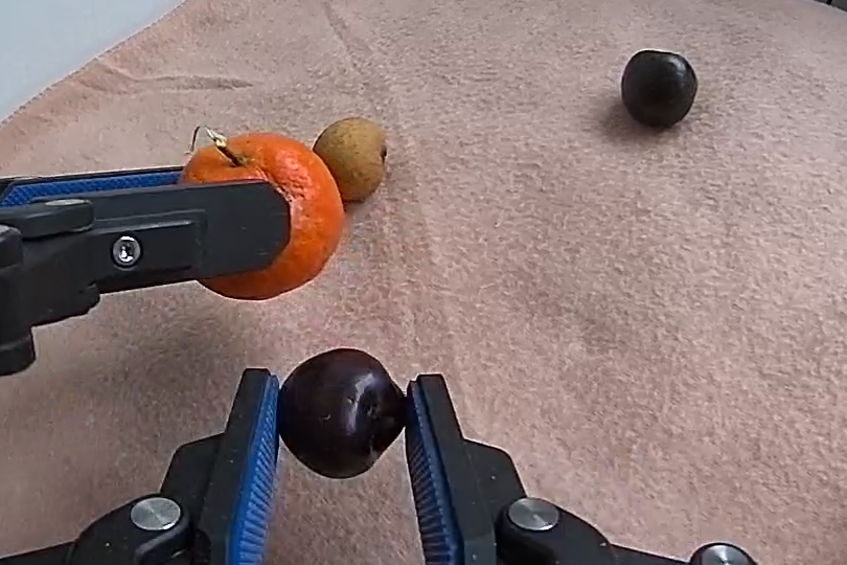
- If the camera focused exactly on the small brownish-yellow fruit at pixel 352,158, would the dark plum be blurred because it lies behind the focus or in front of the focus?
- In front of the focus
- With two side-by-side cameras at this spot, which would have the bigger pixel offset between views: the small brownish-yellow fruit at pixel 352,158 or the dark plum?
- The dark plum
- If the image is covered over from the bottom upward, is the dark plum hidden before the small brownish-yellow fruit at pixel 352,158?
- Yes
